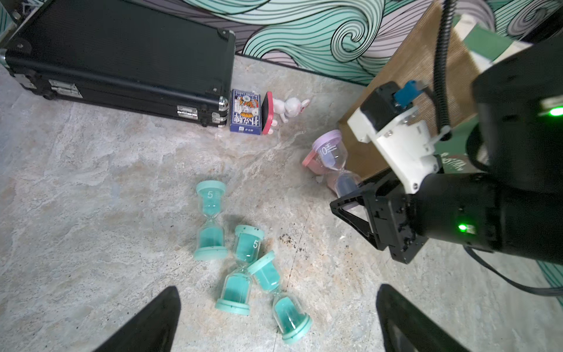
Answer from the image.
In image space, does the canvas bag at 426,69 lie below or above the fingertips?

above

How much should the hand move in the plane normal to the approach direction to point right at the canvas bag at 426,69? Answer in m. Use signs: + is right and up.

0.213, 0.092

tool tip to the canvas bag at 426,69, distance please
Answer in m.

0.345

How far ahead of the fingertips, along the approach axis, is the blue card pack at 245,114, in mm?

335

